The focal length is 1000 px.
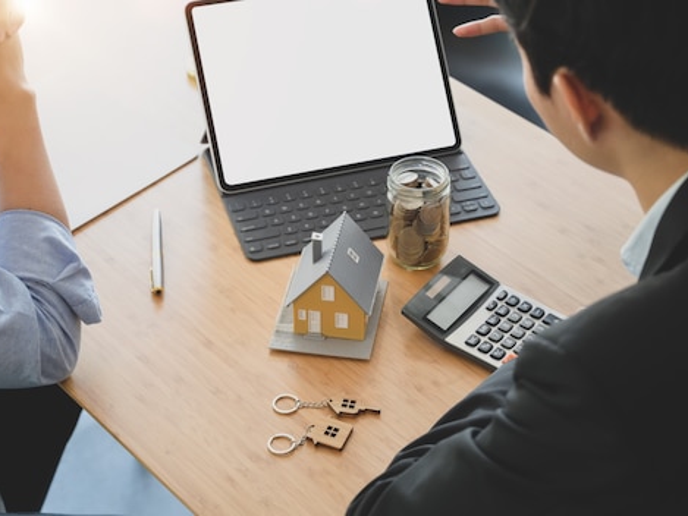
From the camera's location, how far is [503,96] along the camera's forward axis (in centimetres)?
183

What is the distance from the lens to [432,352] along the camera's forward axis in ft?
3.61

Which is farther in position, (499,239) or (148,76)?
(148,76)

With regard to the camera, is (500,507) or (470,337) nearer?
(500,507)

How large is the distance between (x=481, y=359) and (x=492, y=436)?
0.28m

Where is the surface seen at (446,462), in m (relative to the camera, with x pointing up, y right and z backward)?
(-0.17, 0.09, -0.84)

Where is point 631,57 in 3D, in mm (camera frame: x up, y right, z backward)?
(151, 217, -755)

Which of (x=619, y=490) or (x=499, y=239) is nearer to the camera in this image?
(x=619, y=490)

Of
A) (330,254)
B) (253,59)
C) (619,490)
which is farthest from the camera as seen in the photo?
(253,59)

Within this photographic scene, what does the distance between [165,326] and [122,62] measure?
0.53 m

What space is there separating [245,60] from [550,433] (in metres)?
0.72

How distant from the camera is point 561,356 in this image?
0.72 meters

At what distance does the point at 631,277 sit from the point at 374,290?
31 centimetres

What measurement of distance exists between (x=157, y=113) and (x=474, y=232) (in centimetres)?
49

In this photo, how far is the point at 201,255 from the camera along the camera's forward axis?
4.02ft

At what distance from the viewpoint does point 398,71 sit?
52.0 inches

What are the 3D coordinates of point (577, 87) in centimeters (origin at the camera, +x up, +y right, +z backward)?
(14, 19, -81)

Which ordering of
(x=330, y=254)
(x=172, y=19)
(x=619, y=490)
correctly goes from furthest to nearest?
(x=172, y=19)
(x=330, y=254)
(x=619, y=490)

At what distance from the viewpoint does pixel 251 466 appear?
3.25 ft

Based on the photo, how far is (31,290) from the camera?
1.09 meters

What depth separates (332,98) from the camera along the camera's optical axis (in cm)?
131

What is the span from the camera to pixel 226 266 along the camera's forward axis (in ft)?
3.98

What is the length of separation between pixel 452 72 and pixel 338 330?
2.96 feet
